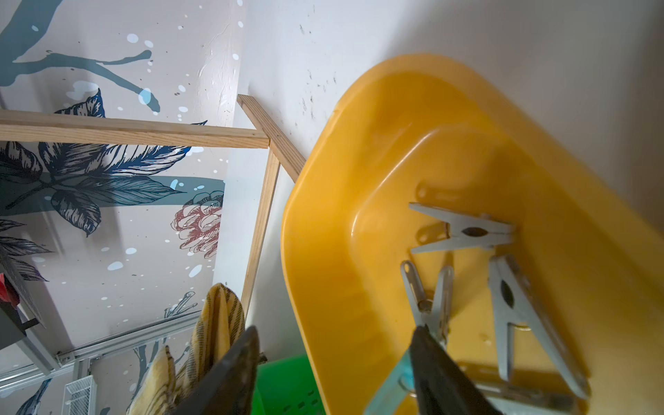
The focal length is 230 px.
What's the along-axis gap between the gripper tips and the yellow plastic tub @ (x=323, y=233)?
Approx. 0.10 m.
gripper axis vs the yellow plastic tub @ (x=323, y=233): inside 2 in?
Yep.
